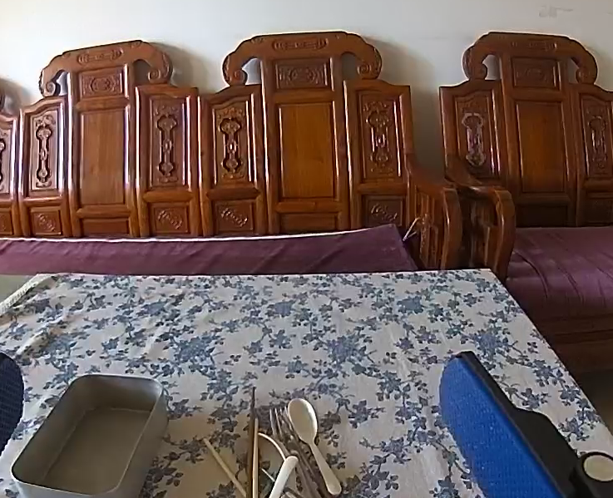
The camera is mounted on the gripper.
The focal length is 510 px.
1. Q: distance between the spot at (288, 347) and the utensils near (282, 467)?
0.29 m
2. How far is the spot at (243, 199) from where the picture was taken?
1.68 m
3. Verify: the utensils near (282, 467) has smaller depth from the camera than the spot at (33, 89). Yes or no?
yes
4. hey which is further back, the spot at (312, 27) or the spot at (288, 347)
the spot at (312, 27)
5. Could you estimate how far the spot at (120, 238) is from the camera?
1.68 m
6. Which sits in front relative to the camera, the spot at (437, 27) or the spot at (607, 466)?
the spot at (607, 466)
